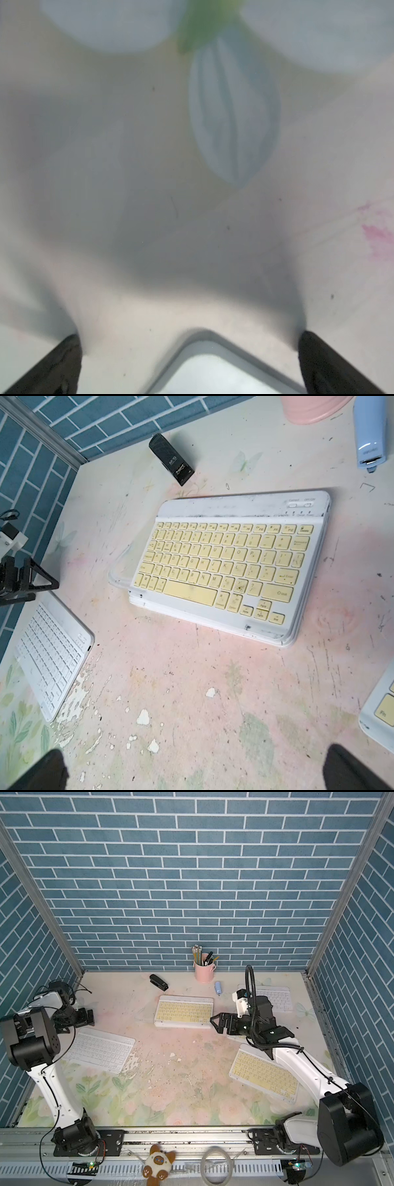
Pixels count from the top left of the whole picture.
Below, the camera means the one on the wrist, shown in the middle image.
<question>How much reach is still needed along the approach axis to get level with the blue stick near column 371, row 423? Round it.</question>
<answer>Around 23 centimetres</answer>
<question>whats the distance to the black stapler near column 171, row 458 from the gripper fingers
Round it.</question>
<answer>Around 42 centimetres</answer>
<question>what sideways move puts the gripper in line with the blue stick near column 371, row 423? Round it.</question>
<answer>17 centimetres right</answer>
